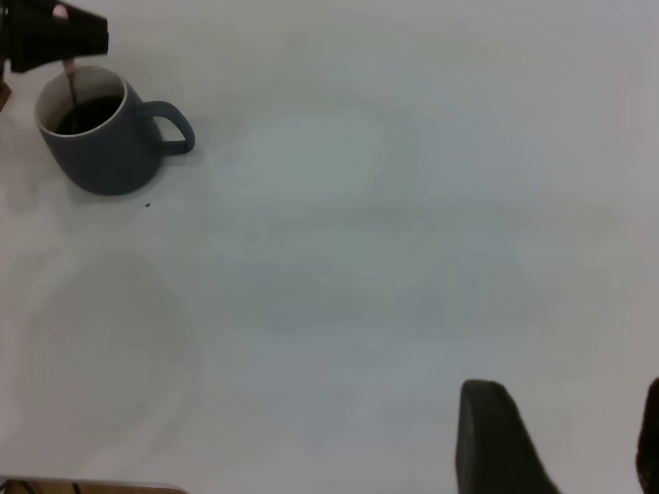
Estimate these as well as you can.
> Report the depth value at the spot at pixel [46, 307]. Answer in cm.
Roughly 54.4 centimetres from the viewpoint.
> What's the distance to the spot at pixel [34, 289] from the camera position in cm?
Roughly 55.4 centimetres.
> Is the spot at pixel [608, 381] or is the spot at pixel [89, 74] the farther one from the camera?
Farther: the spot at pixel [89, 74]
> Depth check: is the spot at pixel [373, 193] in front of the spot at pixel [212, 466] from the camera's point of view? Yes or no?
no
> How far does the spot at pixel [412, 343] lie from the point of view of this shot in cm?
Its depth is about 50.6 centimetres.
